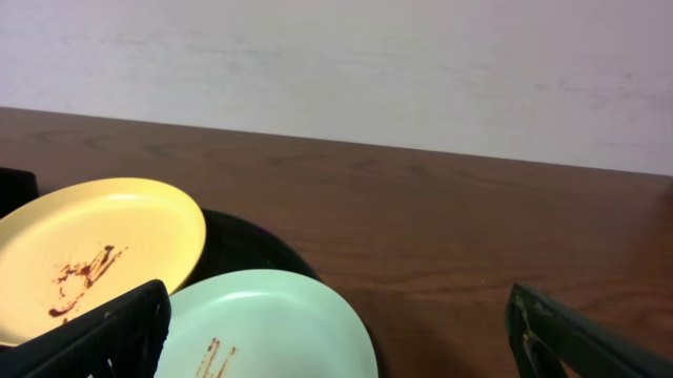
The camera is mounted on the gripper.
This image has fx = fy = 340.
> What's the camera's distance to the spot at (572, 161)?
61.8 centimeters
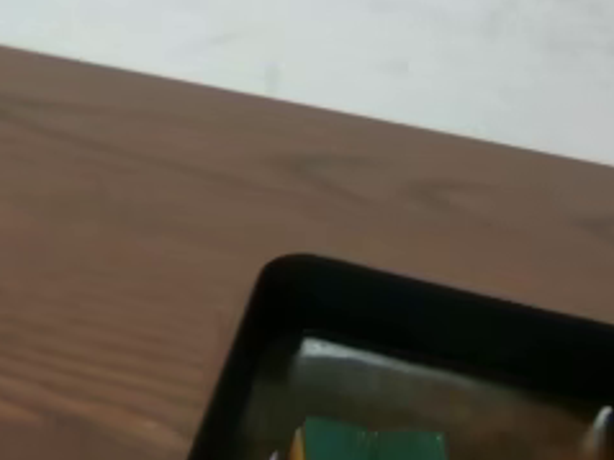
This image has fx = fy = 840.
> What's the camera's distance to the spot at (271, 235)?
45.1 centimeters
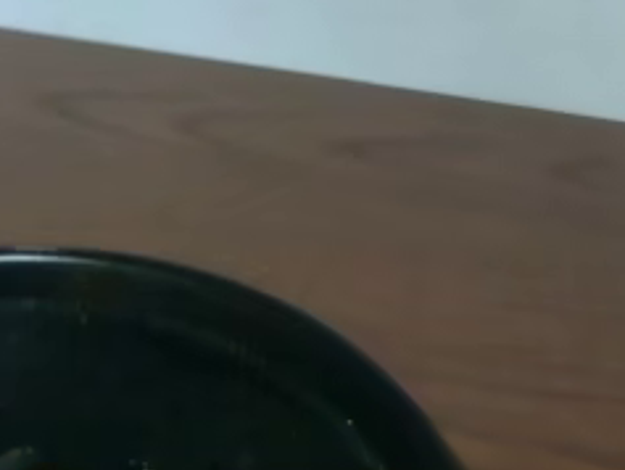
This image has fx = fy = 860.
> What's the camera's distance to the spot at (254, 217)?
46.4 centimeters
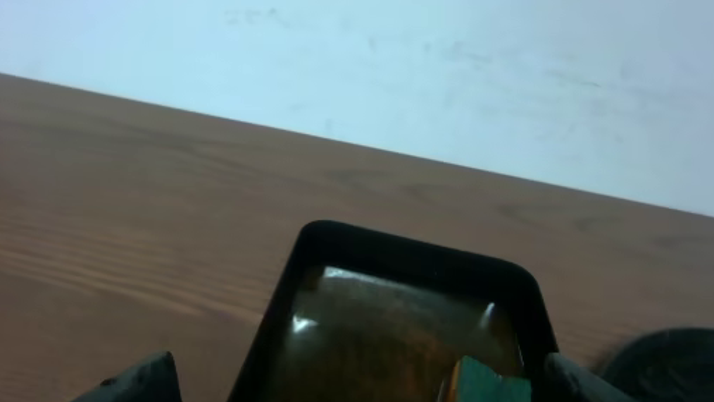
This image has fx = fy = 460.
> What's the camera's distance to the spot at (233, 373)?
27.6 centimeters
